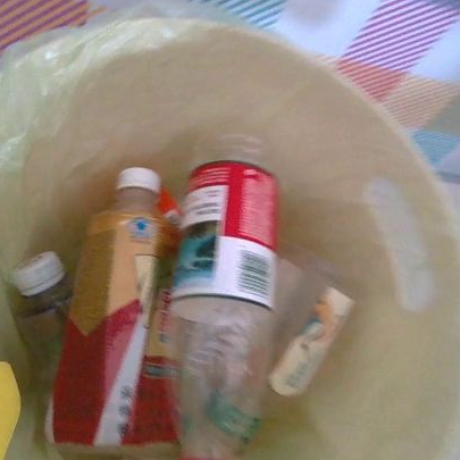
### which is further from the gripper's fingertips, the white cap at (40,272) or the bottle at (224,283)? give the object's name. Format: JSON
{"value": "white cap"}

### In the photo, is the bin at (108,98) right or left of the bottle? Format: JSON
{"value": "left"}

### Does the gripper undershoot the bin at (108,98) with its fingertips when it advances 3.4 inches in its pointing direction? Format: JSON
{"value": true}

### Image-space vertical direction of the white cap at (40,272) relative to the bin at (108,98): up or down? Format: JSON
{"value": "down"}

